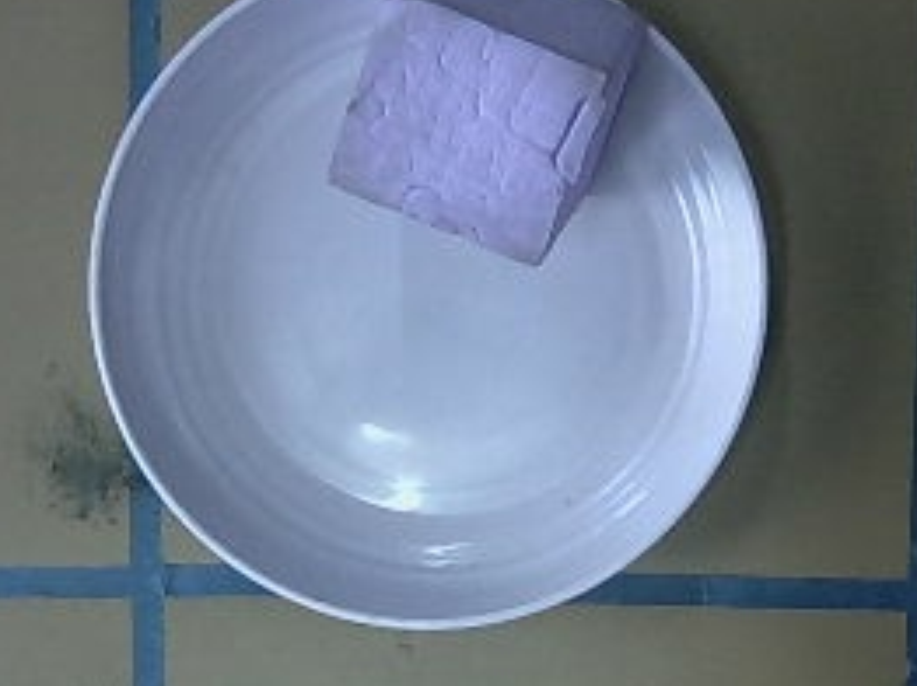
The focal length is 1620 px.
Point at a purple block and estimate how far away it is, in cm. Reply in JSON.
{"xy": [495, 68], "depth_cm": 42.9}
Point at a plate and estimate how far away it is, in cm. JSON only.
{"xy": [425, 432], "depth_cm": 49.5}
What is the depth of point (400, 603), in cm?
48.2
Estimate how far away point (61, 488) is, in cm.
50.6
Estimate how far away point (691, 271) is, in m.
0.482
